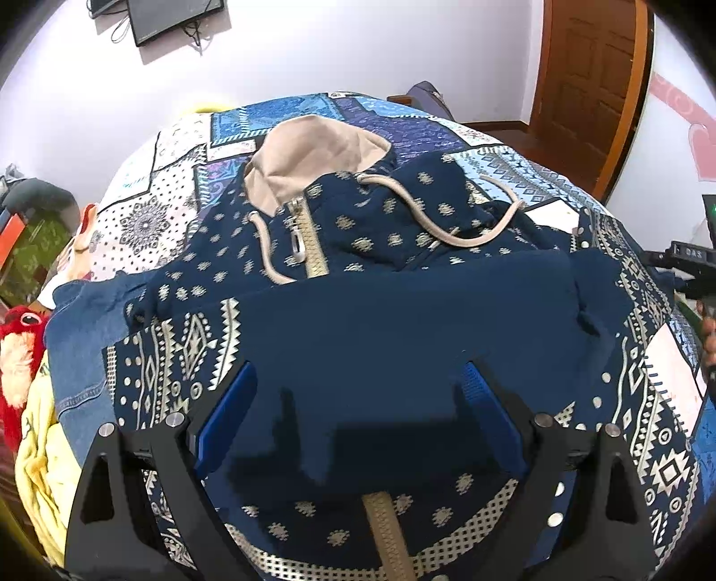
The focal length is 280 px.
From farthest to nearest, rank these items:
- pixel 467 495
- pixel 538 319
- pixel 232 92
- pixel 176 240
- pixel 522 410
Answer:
pixel 232 92 → pixel 176 240 → pixel 538 319 → pixel 467 495 → pixel 522 410

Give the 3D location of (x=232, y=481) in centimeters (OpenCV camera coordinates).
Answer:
(-7.2, 11.1, 11.6)

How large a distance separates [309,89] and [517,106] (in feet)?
5.015

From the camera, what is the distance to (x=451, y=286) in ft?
0.568

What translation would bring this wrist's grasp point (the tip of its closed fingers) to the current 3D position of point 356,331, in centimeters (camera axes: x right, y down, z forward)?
(-0.1, -0.9, 3.2)

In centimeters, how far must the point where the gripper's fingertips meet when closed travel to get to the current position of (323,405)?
3.8

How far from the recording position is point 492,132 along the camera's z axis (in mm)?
1552

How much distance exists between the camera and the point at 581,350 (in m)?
0.142

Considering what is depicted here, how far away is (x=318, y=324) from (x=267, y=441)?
3.06 inches

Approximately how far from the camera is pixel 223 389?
3.35 inches

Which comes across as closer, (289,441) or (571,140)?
(289,441)

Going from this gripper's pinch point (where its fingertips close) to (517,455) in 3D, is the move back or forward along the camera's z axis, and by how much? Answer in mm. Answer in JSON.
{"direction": "back", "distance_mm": 73}

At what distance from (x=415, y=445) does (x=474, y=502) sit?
50mm

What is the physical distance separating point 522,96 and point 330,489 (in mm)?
2336

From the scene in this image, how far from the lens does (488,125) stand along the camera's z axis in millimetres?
1541

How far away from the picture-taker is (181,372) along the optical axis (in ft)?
0.535

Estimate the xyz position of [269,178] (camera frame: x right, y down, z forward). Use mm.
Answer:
(-71, -87, 199)

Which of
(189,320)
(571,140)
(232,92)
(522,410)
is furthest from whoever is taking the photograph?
(571,140)

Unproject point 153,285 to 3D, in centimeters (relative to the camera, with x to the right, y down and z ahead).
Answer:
(-17.4, -0.2, 18.5)

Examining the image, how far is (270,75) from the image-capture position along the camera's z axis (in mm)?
919

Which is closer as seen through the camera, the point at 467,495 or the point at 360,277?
the point at 467,495

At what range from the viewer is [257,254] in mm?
207

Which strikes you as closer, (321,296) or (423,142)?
(321,296)

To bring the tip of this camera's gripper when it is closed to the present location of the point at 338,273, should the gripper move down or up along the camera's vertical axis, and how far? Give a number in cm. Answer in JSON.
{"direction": "up", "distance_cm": 4.4}

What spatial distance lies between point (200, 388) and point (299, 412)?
7.0 cm

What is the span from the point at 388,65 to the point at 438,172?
4.471 feet

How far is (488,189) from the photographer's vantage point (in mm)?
282
